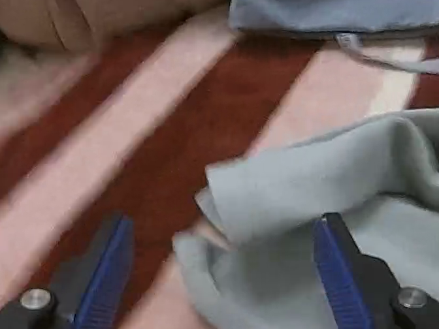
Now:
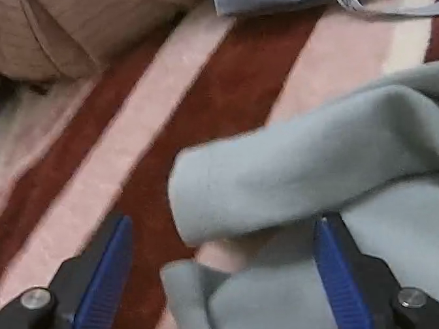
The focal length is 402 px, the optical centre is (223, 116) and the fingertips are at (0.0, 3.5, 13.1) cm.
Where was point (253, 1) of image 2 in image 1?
[265, 22]
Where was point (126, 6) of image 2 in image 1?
out of view
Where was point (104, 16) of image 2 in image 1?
[118, 1]
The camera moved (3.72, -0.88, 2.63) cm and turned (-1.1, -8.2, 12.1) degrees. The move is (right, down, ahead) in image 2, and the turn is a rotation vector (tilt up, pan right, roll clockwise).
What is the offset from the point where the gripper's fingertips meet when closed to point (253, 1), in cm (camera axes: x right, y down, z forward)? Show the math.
Same point in image 1: (265, 22)
Lens distortion: small
Corrected for the turn = (265, 22) rotated by (1.1, 8.2, -12.1) degrees = (302, -1)
Shift in x = 302 - 253 = 49 px
Pixels from centre = 302 - 223 = 79 px
Depth = (focal length × move right - pixels from centre × move ahead) / shift = (402 × 3.72 - 79 × 2.63) / 49 = (1495.44 - 207.77) / 49 = 1287.67 / 49 = 26.3 cm
Right of the camera ≈ 2.0 cm
Down from the camera ≈ -7.7 cm
From the fingertips = (right, down, depth) - fingertips = (2.0, -7.7, 26.3) - (0.0, 3.5, 13.1) = (2.0, -11.2, 13.2) cm
Would the fingertips close on that exact spot? no
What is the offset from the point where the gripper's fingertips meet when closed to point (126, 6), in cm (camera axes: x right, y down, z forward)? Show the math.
Same point in image 1: out of view, so can't triangulate
Depth by eye ≈ 33.2 cm
Right of the camera ≈ -8.4 cm
Down from the camera ≈ -9.6 cm
From the fingertips = (right, down, depth) - fingertips = (-8.4, -9.6, 33.2) - (0.0, 3.5, 13.1) = (-8.4, -13.1, 20.1) cm
Would the fingertips close on that exact spot? no
